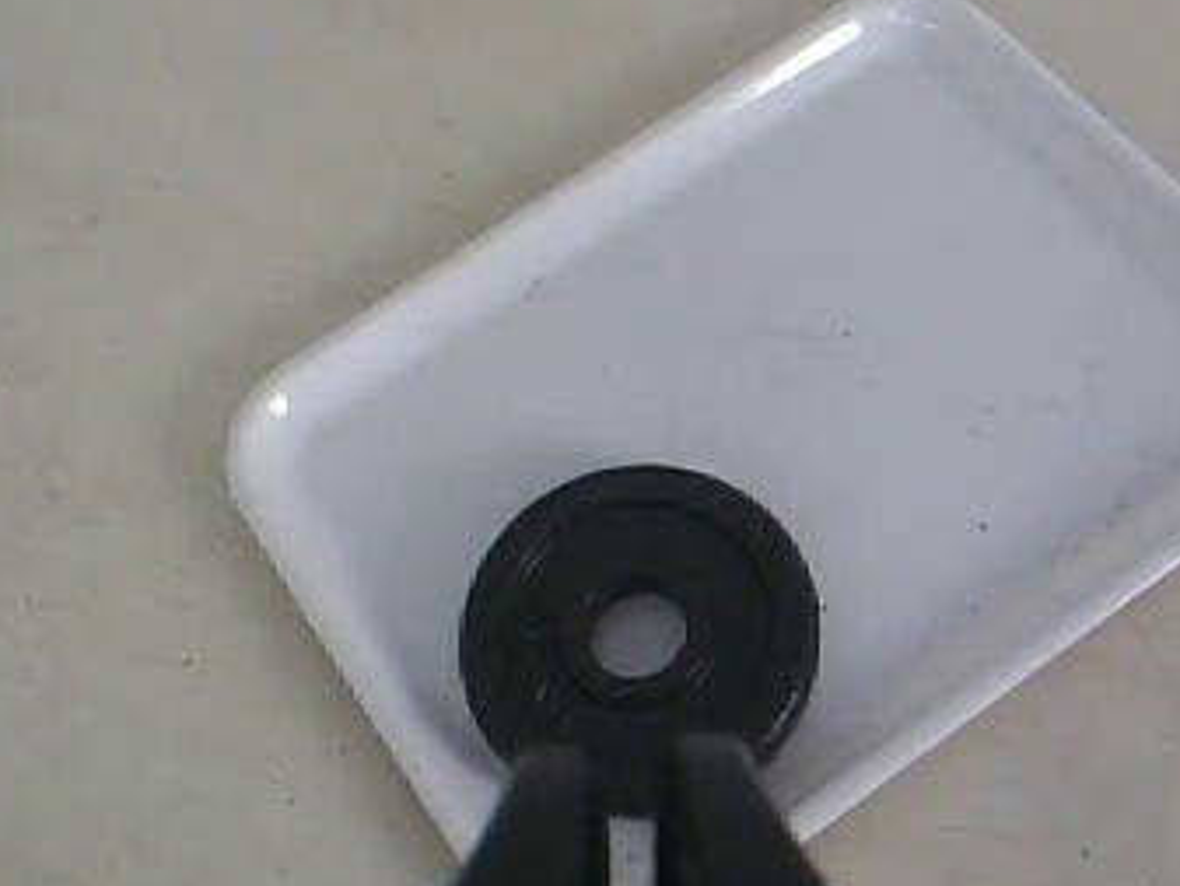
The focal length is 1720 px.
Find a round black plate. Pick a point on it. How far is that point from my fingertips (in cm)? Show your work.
Where the fingertips would meet: at (615, 860), depth ≈ 12.0 cm
Round black plate: at (611, 537), depth ≈ 46.3 cm
Forward = object depth - fingertip depth = 46.3 - 12.0 = 34.3 cm
Right of the fingertips ≈ -0.3 cm
Down from the fingertips ≈ 0.4 cm
Straight-line distance = √(forward² + right² + down²) = √(34.3² + (-0.3)² + 0.4²) = 34.3 cm
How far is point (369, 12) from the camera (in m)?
0.591
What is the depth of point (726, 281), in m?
0.514
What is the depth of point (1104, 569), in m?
0.449
